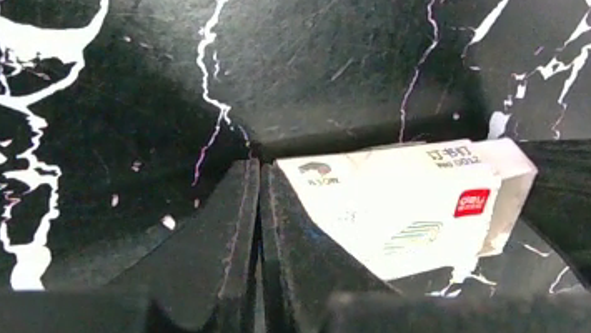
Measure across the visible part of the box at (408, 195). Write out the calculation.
Real span ≈ 3.3 cm
Edges: (404, 145), (415, 273)
Apparent span = √((415 - 404)² + (273 - 145)²) = 128 px
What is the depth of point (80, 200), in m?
0.135
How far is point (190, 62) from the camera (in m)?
0.129
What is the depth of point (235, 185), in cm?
12.3
